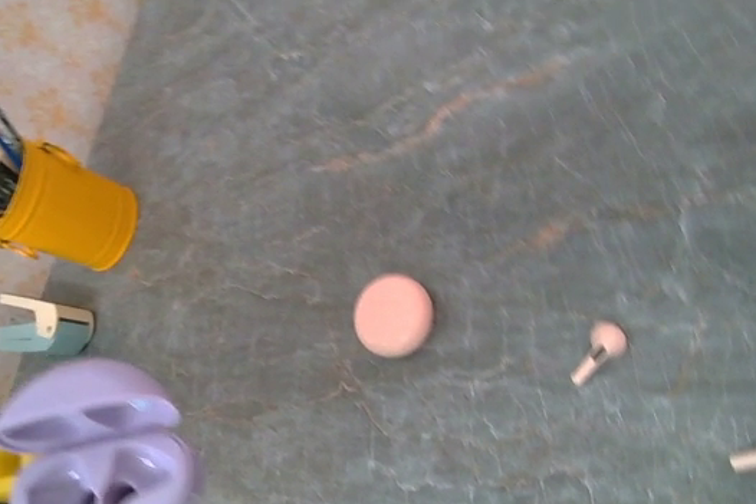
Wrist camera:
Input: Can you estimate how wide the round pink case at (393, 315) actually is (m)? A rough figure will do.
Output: Approximately 0.05 meters
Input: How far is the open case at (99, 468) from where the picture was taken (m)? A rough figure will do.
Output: Approximately 0.14 meters
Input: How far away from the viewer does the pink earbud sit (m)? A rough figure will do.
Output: Approximately 0.26 meters
